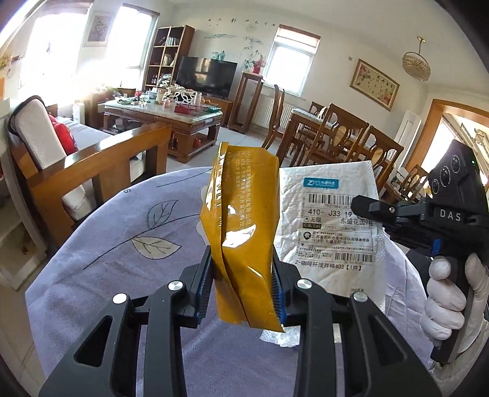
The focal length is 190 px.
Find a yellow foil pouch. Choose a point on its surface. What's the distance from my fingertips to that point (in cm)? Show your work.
Where the fingertips would meet: pixel (239, 252), depth ≈ 13.1 cm
Yellow foil pouch: pixel (240, 208), depth ≈ 11.1 cm
Ahead = object depth - fingertip depth = 11.1 - 13.1 = -2.0 cm
Right of the fingertips ≈ 0.0 cm
Down from the fingertips ≈ -3.2 cm
Distance = √(ahead² + right² + down²) = √((-2.0)² + 0.0² + (-3.2)²) = 3.8 cm
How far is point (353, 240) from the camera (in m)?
0.148
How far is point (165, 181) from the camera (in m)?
0.268
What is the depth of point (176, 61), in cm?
277.1
